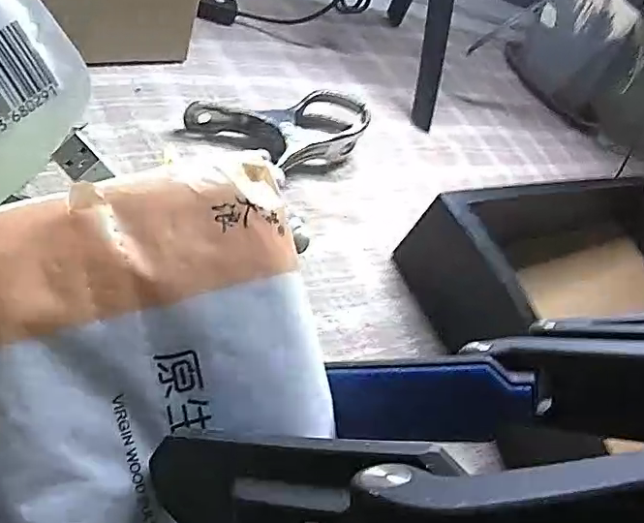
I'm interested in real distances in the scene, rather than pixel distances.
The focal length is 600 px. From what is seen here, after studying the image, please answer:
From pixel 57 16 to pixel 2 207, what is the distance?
0.203m

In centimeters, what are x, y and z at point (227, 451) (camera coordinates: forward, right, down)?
(9.2, -1.4, 3.0)

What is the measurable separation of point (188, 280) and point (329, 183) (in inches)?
8.12

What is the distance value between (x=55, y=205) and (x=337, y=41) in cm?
36.5

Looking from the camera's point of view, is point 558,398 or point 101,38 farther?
point 101,38

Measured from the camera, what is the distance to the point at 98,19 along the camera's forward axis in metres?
0.266

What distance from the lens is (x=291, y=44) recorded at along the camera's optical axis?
38.7 centimetres

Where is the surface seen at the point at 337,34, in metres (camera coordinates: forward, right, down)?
(0.430, 0.020, -0.169)

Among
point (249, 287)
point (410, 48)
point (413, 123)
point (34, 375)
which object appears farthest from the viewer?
point (410, 48)

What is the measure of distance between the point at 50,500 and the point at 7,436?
0.013 m

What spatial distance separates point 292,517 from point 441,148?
1.118 feet

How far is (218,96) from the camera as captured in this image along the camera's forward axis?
31.0 cm

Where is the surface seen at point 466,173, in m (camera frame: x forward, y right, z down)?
(0.386, 0.097, -0.057)

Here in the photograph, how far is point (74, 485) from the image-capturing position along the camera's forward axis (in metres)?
0.089

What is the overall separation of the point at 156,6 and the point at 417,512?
11.24 inches

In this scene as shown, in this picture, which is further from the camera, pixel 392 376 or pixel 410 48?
pixel 410 48

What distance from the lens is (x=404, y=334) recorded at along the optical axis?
0.267m

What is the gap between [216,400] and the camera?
0.350 feet

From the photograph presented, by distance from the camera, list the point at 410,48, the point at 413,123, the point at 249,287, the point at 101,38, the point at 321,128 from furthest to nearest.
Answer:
the point at 410,48
the point at 413,123
the point at 321,128
the point at 101,38
the point at 249,287

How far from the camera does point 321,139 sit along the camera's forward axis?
0.301m

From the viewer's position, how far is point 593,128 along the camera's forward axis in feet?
1.993

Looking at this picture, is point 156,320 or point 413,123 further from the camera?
point 413,123

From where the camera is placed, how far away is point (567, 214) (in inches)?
15.40
